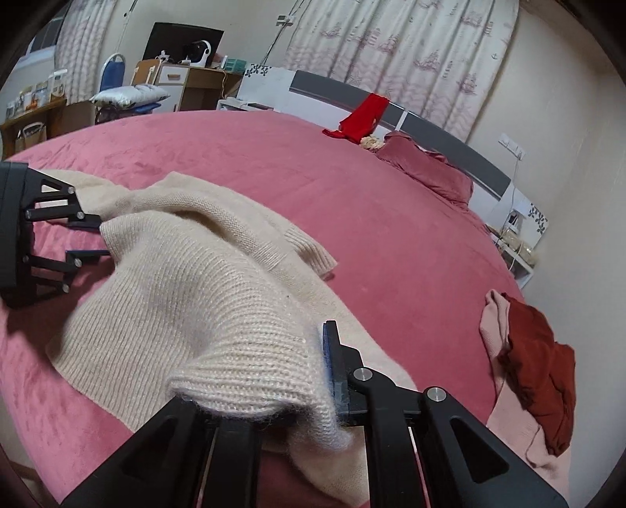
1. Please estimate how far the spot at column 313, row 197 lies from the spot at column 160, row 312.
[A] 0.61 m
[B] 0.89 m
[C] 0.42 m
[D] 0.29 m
[C] 0.42 m
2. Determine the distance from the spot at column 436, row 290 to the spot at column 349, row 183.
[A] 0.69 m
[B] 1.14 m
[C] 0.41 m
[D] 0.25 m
[C] 0.41 m
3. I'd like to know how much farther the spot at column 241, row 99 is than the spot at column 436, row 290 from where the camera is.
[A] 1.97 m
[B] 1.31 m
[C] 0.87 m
[B] 1.31 m
